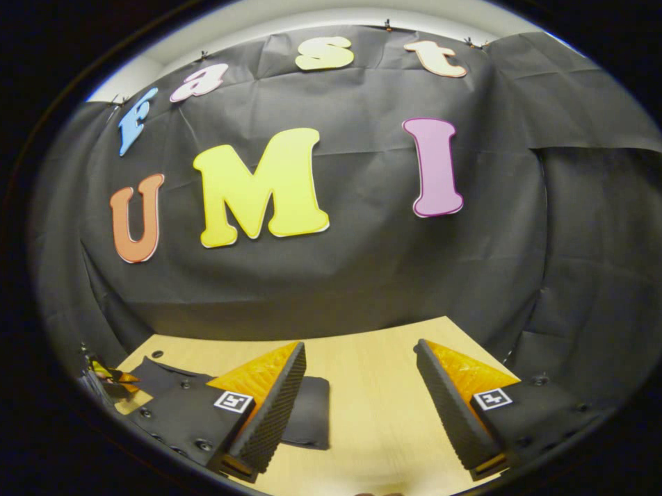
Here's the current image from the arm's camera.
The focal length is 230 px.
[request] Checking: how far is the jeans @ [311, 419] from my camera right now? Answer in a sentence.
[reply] The jeans @ [311, 419] sit about 12.0 inches away.
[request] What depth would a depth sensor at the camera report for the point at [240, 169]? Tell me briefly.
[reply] 20.6 inches.
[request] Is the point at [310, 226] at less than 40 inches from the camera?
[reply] yes
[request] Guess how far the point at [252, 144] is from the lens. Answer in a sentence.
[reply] It's 20.5 inches away.
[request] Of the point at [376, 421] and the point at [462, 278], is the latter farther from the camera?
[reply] yes
